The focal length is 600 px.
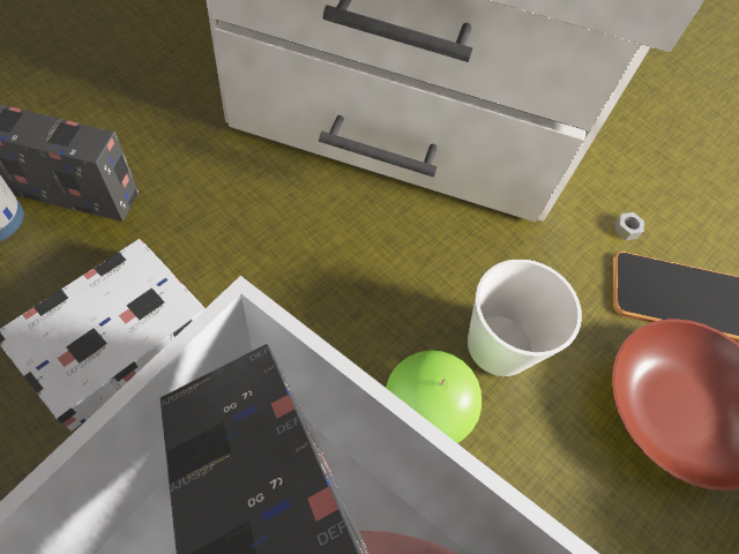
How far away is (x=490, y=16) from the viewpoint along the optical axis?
0.46 metres

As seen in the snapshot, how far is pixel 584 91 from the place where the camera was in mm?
489

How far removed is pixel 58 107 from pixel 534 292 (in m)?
0.54

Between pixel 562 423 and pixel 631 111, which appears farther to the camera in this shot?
pixel 631 111

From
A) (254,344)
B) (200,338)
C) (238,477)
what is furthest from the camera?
(254,344)

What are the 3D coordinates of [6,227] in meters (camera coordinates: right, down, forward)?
(-0.345, -0.047, 0.574)

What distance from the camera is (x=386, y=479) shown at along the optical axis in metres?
0.49

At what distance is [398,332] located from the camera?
1.881ft

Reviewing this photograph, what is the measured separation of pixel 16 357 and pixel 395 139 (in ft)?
1.27

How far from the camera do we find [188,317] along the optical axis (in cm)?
52.2

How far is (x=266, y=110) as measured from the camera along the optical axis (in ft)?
2.05

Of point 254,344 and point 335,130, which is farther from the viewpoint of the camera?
point 335,130

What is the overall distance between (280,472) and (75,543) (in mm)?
238

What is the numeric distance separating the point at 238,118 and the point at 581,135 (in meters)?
0.35

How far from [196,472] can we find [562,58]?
396 mm

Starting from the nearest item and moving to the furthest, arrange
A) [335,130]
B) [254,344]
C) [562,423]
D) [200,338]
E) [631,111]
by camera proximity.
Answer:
1. [200,338]
2. [254,344]
3. [562,423]
4. [335,130]
5. [631,111]

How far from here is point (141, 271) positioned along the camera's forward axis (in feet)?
1.77

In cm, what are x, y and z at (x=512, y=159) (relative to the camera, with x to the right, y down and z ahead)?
(13.6, -11.2, 57.7)

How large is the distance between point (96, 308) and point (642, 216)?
0.57 meters

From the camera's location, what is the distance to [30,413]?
1.657ft

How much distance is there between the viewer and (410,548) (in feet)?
1.08

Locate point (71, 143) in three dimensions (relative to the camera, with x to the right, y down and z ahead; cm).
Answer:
(-26.3, -11.7, 53.2)

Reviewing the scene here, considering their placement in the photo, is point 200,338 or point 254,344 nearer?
point 200,338
